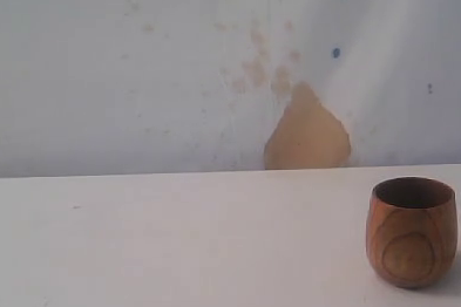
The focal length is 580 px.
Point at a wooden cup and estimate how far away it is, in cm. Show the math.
Pixel: (411, 225)
Endpoints: (366, 232), (456, 232)
Apparent size = 456 - 366 = 90 px
True size ≈ 6.1 cm
Distance = focal length * true size / apparent size = 580 * 6.1 / 90 = 39.3 cm
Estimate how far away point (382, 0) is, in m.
0.563
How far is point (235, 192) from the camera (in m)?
0.591
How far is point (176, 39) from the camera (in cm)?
59.2
